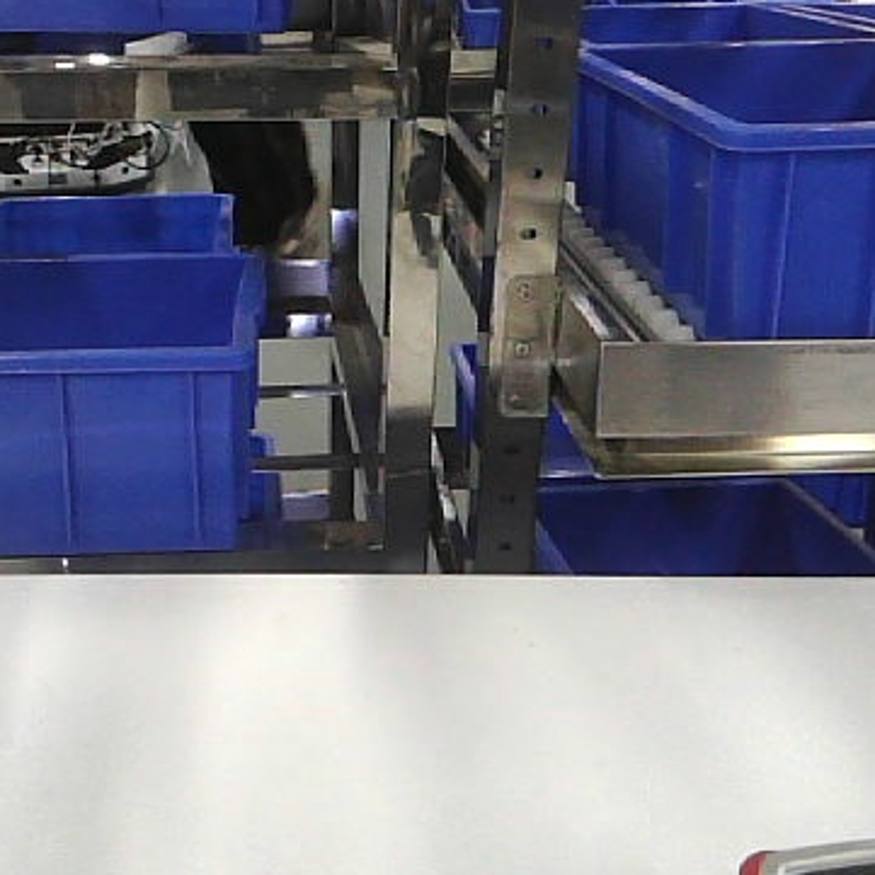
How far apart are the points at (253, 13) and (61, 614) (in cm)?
65.1
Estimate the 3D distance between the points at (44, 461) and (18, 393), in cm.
5.8
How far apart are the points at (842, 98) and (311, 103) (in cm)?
67.5
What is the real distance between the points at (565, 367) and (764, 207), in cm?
22.2
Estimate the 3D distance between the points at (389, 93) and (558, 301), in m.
0.22
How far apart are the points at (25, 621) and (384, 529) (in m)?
0.33
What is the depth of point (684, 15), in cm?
168.6
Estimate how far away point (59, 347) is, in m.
1.22
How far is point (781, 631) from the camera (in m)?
0.81
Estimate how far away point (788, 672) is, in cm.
78.2
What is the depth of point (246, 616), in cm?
82.3
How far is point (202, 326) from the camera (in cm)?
123.9
